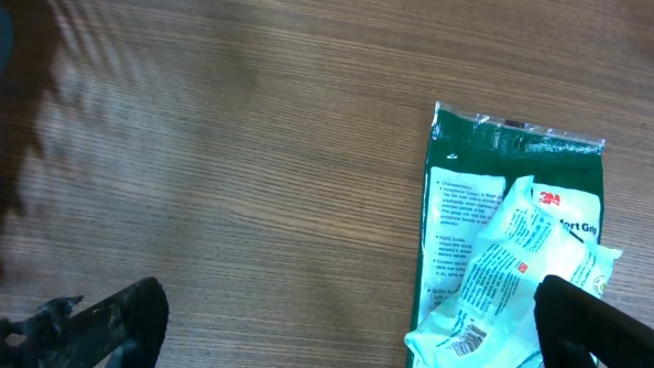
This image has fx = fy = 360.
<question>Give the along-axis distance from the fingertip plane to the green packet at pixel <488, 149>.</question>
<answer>15.8 cm in the pointing direction.</answer>
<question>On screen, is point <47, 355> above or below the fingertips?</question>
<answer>Point <47, 355> appears below the fingertips in the 2D image.</answer>
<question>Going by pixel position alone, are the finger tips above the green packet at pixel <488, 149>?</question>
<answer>No.</answer>
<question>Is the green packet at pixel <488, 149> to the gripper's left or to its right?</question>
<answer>Easy: right.</answer>
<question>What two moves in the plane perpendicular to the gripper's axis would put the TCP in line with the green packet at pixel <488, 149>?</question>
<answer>The gripper should go 9.3 cm right and 2.3 cm down.</answer>
